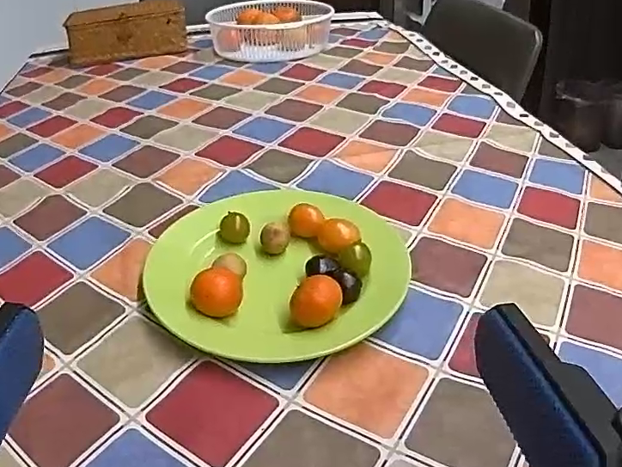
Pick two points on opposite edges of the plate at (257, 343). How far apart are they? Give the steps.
True span: about 21.5 cm
Opposite edges: (144, 290), (410, 263)
Span in the image = sqrt((410 - 144)^2 + (290 - 263)^2) = 267 px
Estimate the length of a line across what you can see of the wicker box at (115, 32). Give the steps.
True span: about 24.4 cm
Opposite edges: (69, 39), (185, 23)
Span in the image = sqrt((185 - 69)^2 + (39 - 23)^2) = 117 px
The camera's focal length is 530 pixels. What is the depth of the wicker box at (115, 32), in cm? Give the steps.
Depth = focal length * true span / span in the image = 530 * 24.4 / 117 = 110.5 cm
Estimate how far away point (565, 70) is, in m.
2.056
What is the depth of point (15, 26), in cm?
194.9
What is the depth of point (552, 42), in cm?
190.8
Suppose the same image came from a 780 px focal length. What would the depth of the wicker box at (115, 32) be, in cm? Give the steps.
Depth = focal length * true span / span in the image = 780 * 24.4 / 117 = 162.7 cm
